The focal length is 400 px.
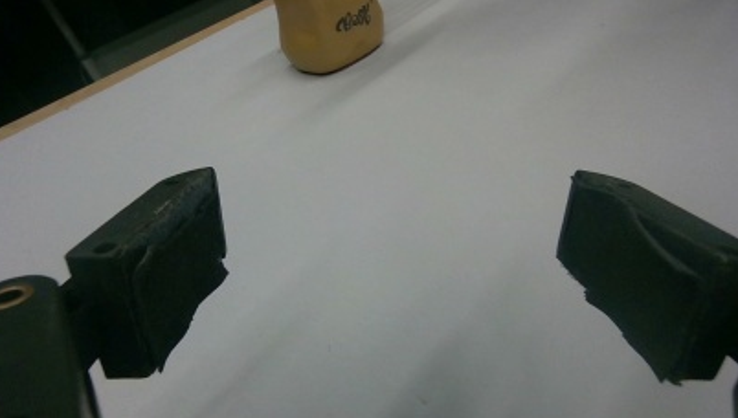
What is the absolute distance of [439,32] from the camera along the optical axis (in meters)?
0.328

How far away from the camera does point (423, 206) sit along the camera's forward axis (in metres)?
0.192

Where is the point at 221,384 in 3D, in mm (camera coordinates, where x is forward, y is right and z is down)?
(145, -54, 64)

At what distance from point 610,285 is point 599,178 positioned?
23 mm

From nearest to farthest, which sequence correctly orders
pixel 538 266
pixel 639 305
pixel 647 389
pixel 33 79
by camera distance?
pixel 639 305, pixel 647 389, pixel 538 266, pixel 33 79

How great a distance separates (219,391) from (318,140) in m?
0.152

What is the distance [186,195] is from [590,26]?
315mm

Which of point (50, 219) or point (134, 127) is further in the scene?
point (134, 127)

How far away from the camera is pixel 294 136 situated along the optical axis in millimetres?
255

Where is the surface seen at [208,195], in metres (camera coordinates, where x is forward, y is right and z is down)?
(0.093, -0.038, -0.003)

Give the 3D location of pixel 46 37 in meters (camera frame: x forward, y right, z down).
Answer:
(1.274, -1.054, -0.562)

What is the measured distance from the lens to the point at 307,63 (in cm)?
30.0

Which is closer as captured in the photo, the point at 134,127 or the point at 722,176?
the point at 722,176

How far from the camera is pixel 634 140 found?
0.652 ft

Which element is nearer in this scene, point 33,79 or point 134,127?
point 134,127

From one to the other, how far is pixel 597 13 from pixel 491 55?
3.81 inches

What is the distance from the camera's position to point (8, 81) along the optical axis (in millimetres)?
1266

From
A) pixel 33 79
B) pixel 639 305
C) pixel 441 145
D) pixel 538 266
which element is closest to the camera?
pixel 639 305

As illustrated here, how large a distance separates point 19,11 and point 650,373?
1728 mm

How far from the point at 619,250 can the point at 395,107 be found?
198 mm

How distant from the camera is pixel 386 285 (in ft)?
0.537

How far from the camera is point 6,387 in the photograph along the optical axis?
0.160 feet

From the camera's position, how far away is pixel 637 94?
224mm
